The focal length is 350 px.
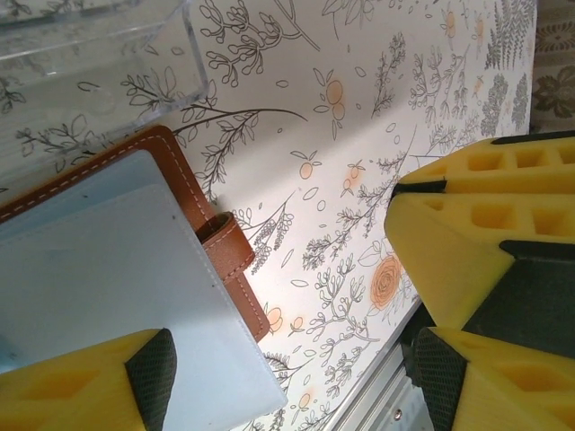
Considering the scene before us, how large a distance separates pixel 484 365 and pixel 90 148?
11.5 cm

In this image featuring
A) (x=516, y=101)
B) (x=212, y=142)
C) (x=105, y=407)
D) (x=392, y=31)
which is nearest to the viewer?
(x=105, y=407)

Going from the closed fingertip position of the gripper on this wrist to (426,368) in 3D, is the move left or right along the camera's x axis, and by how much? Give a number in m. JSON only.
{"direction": "right", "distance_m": 0.033}

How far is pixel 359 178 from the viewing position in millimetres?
203

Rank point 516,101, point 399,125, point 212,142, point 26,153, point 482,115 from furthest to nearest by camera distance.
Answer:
1. point 516,101
2. point 482,115
3. point 399,125
4. point 212,142
5. point 26,153

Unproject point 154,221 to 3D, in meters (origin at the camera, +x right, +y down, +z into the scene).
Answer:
(-0.042, 0.002, 0.107)

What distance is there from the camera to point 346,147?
0.189 metres

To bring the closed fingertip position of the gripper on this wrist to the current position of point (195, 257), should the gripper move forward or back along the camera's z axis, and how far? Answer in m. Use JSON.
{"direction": "forward", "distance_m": 0.025}

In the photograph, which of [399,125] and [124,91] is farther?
[399,125]

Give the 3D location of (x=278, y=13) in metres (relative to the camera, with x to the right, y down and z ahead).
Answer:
(-0.005, -0.083, 0.142)

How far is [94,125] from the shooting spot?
10.3cm

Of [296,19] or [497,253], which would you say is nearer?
[497,253]

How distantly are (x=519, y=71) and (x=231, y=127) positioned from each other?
38.5cm

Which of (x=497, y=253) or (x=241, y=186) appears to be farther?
(x=241, y=186)

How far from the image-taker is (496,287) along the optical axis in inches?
3.23

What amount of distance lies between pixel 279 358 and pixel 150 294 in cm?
9.6

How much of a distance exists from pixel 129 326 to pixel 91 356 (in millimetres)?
34

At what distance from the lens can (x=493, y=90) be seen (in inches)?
13.02

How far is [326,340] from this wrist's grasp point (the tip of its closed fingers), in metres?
0.125

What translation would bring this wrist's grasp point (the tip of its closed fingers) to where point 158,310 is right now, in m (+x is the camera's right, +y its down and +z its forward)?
(-0.045, -0.004, 0.020)

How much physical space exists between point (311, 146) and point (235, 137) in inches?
1.75

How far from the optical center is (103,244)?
0.323 ft

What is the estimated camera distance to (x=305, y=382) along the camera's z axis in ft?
0.664

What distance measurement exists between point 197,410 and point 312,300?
0.082m

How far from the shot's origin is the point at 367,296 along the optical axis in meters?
0.235

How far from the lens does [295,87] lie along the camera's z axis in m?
0.156

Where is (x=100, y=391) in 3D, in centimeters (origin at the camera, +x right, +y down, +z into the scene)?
(-3.4, 3.2, 6.2)
